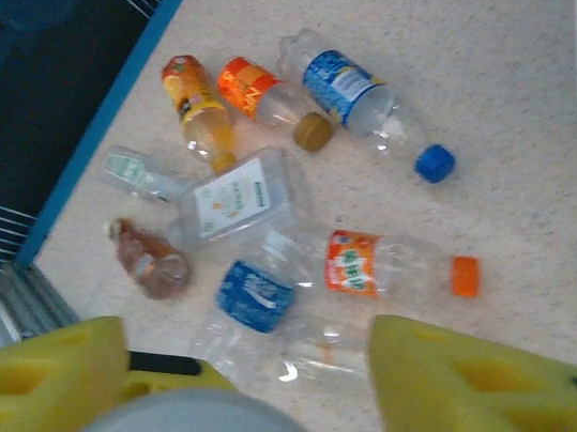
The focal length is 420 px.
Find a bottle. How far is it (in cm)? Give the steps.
Pixel: (357, 97)
Endpoints: (346, 129), (383, 84)
Span in the image = sqrt((383 - 346)^2 + (129 - 84)^2) = 58 px
Real span: about 5.2 cm
Depth = focal length * real span / span in the image = 420 * 5.2 / 58 = 37.7 cm
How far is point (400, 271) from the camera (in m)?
0.321
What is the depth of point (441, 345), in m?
0.073
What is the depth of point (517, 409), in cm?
5.7
